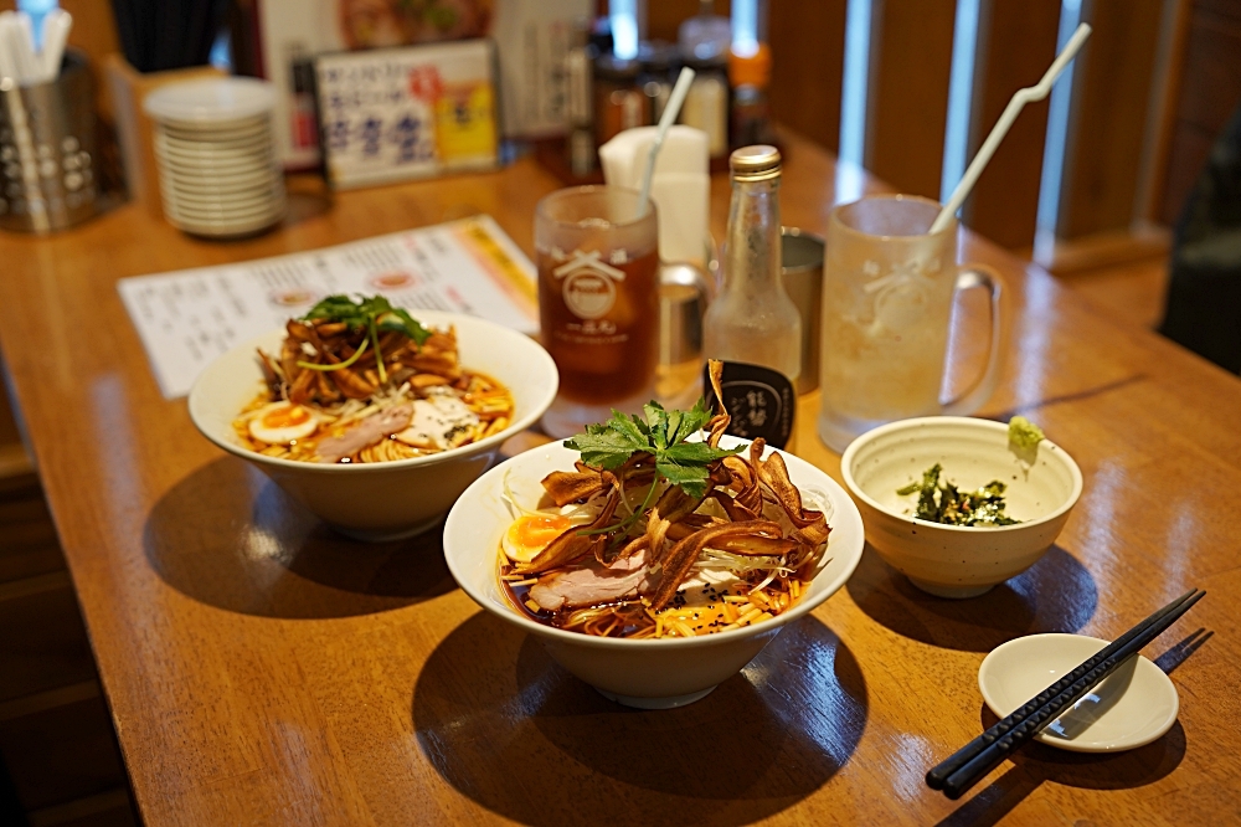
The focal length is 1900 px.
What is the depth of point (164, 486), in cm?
113.7
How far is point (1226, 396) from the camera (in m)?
1.195
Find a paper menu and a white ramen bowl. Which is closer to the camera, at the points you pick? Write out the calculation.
Paper menu: pixel (310, 276), depth ≈ 142.2 cm
White ramen bowl: pixel (634, 657), depth ≈ 87.0 cm
Compare the depths: 87.0 < 142.2
Closer: white ramen bowl
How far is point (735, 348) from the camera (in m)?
1.082
